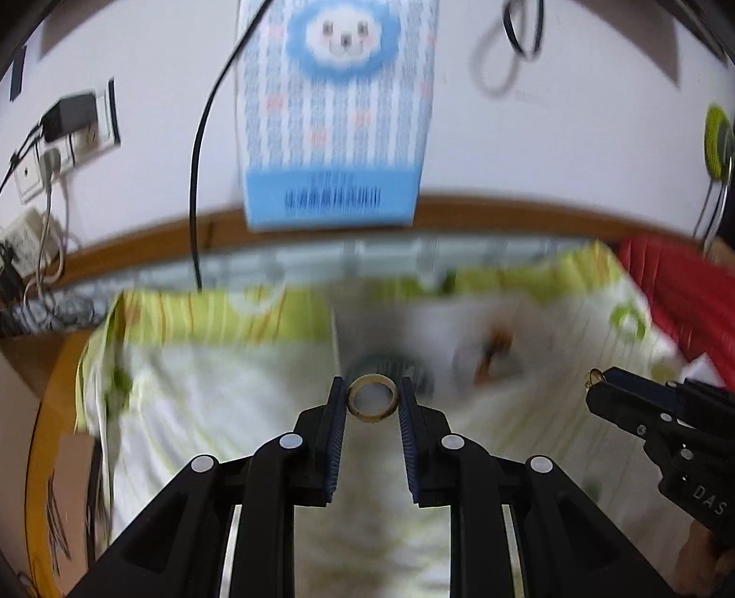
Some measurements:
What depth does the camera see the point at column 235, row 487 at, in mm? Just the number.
63
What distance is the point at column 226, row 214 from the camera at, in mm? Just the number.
264
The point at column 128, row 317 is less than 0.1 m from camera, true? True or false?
false
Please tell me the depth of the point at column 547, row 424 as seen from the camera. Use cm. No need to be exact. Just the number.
19
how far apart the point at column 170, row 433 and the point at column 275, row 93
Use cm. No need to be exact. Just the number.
27
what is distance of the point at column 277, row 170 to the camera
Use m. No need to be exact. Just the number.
0.20
